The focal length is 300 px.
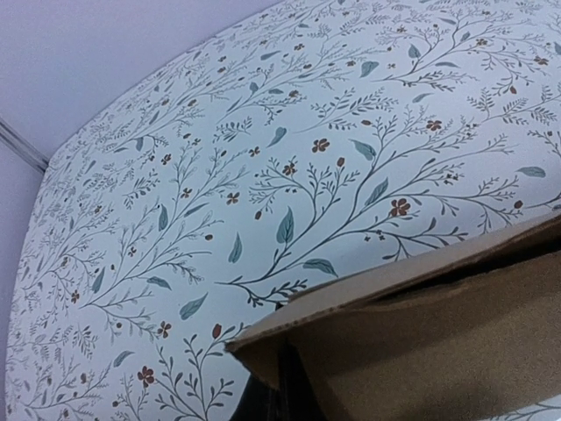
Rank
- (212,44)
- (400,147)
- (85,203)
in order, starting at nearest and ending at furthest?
(400,147), (85,203), (212,44)

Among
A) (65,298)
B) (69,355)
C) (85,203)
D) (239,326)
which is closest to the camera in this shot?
(239,326)

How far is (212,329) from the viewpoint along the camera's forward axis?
0.698 feet

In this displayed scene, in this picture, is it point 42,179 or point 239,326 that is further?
point 42,179

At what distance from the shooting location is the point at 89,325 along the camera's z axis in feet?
0.862

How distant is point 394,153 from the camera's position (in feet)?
0.760

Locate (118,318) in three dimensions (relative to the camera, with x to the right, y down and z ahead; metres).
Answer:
(-0.157, 0.111, 0.253)

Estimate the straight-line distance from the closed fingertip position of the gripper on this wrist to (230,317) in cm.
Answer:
12.9

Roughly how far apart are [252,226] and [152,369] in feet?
0.498

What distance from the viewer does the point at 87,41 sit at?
460 millimetres

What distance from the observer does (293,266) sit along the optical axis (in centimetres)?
21.6

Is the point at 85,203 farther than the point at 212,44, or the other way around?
the point at 212,44

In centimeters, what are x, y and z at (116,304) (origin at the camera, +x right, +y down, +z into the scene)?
(-16.5, 10.1, 26.4)

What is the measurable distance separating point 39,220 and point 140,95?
0.317 m

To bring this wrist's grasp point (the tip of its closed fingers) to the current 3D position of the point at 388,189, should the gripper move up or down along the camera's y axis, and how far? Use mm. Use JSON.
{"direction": "up", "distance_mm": 65}

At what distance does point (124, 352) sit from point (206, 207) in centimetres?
16.1

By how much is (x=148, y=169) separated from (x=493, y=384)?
0.391 m

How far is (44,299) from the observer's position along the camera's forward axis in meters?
0.323

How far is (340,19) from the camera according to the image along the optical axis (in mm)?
385

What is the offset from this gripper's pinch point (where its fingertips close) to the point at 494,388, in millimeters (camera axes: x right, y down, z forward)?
(86, 20, -11)

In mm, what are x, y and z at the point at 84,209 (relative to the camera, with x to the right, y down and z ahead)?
(-290, 5, 386)

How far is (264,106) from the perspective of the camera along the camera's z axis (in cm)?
33.0

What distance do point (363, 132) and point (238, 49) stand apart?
303 mm

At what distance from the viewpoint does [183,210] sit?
291mm

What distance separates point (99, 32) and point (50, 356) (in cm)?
57.2

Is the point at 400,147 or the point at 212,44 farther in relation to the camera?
the point at 212,44

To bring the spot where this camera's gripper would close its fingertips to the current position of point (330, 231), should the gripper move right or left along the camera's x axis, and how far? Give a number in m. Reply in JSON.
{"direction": "right", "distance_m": 0.038}
